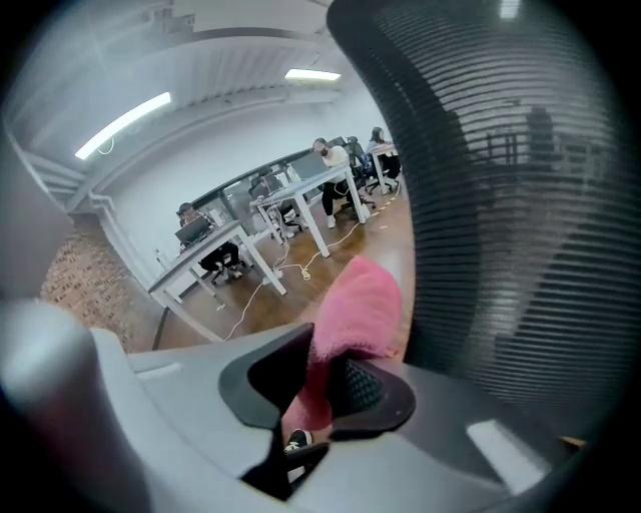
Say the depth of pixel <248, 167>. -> Close to 2.83 m.
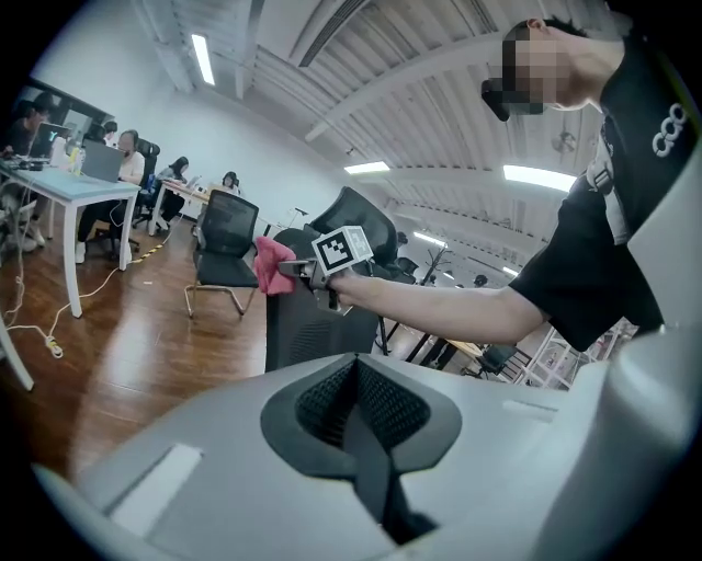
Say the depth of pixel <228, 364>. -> Close to 0.89 m.
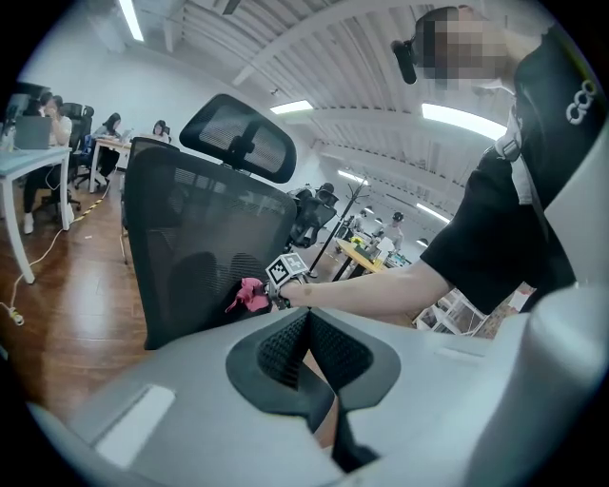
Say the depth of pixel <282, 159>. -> Close to 0.43 m.
